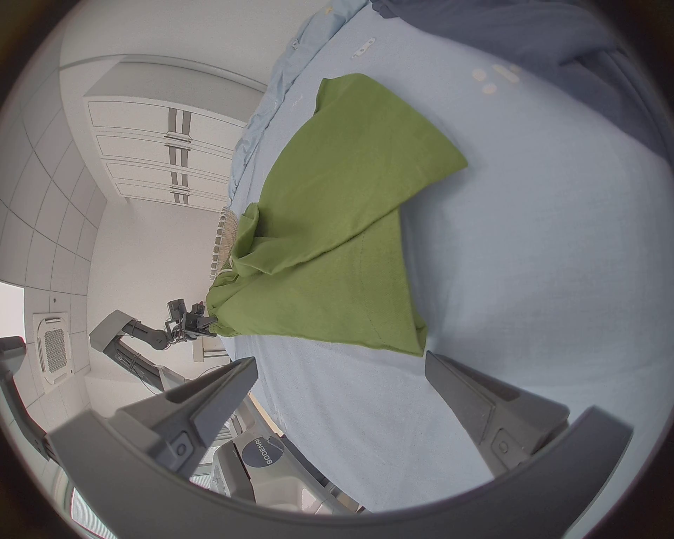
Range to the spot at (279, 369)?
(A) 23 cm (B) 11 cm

A

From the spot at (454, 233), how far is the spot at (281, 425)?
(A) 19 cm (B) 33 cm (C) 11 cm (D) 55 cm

B

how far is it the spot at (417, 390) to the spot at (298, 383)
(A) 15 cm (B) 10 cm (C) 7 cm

A

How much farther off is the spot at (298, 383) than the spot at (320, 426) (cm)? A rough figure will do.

4 cm.

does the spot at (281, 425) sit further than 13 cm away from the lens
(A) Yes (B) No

A

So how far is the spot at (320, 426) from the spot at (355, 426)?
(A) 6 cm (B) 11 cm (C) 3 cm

A

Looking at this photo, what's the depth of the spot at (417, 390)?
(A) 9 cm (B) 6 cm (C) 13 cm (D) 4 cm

A

